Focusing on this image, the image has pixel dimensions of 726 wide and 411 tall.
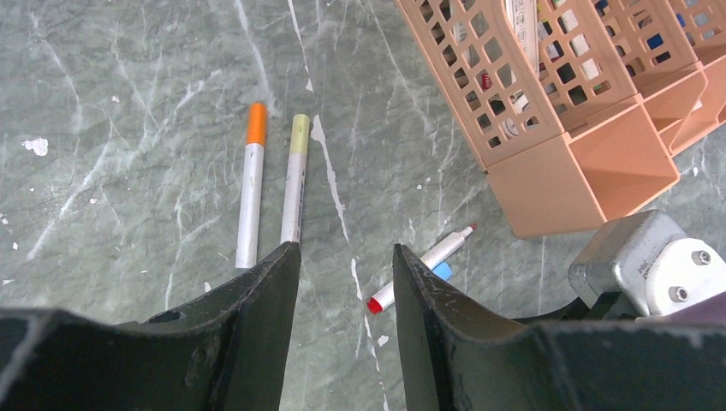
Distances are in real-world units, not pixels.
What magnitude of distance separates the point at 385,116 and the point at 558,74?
153 mm

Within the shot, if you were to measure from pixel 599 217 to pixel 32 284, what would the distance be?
1.155 feet

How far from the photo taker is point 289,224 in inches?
10.25

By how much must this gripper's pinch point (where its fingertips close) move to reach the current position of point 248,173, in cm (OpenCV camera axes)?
(-7.2, -4.1, 10.5)

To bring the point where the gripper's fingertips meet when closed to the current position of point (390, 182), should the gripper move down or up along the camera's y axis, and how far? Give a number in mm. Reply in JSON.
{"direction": "up", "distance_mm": 37}

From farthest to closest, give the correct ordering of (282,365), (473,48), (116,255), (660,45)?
1. (660,45)
2. (473,48)
3. (116,255)
4. (282,365)

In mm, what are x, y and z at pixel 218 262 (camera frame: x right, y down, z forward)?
(-96, 37, 248)

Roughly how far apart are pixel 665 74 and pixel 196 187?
0.388 meters

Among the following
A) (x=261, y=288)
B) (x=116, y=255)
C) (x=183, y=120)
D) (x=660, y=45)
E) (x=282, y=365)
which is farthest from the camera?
(x=660, y=45)

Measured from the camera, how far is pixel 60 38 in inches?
9.52

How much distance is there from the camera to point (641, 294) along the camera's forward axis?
0.125 metres

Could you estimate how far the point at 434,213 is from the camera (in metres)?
0.300

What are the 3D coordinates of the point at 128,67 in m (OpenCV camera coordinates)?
(-0.160, -0.097, 0.251)

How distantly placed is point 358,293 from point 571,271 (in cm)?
15.6

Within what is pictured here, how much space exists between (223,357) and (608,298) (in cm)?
12.9

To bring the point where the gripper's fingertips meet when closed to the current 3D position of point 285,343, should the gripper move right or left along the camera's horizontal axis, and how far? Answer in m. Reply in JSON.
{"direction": "left", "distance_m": 0.019}

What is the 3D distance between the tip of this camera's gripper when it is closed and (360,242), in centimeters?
13.0

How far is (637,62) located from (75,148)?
0.449m

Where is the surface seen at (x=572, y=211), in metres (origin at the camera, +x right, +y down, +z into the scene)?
(0.146, 0.003, 0.255)

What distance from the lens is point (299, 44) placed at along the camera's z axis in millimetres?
290

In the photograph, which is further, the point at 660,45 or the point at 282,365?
the point at 660,45

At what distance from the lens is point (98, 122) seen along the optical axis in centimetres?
24.0

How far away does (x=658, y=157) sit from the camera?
26.8cm

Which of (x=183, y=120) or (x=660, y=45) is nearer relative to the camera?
(x=183, y=120)

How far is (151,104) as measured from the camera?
0.824 feet

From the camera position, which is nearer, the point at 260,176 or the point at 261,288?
the point at 261,288

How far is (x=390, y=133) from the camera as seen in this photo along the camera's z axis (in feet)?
0.986
